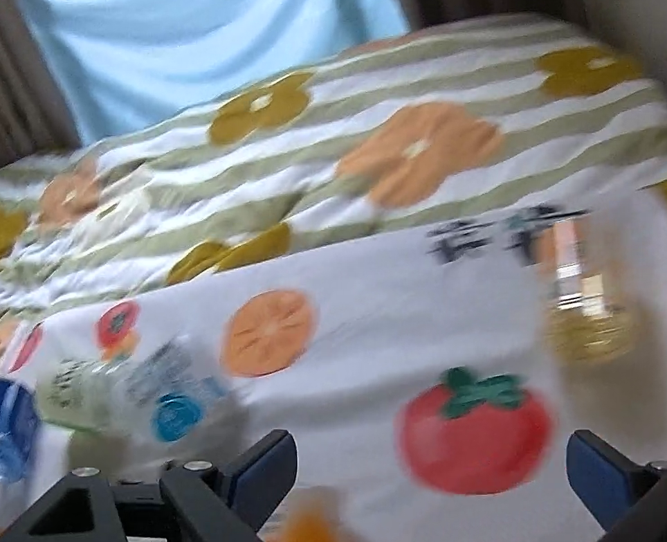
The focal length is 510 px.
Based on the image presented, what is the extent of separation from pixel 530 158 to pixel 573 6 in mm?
812

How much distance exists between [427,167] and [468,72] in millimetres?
327

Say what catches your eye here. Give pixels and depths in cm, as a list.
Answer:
- striped flower blanket [352, 154]: 90.6 cm

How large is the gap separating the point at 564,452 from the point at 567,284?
0.101 metres

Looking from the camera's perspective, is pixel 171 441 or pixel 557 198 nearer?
pixel 171 441

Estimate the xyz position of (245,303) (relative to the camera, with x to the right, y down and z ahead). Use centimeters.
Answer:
(-7.7, 2.7, 44.8)

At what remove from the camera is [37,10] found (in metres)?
1.326

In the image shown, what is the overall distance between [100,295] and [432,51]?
0.870m

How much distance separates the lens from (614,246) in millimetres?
292

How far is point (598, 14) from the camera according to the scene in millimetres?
1143

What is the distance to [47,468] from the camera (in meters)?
0.402

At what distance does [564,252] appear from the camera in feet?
0.984

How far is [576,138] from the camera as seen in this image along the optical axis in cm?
69.7

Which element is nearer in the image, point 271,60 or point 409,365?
point 409,365

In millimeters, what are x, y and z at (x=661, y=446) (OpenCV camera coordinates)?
(183, 99, 237)

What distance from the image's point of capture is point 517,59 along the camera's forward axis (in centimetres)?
97.5

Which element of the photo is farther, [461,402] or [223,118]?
[223,118]

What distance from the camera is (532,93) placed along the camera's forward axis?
0.861 metres
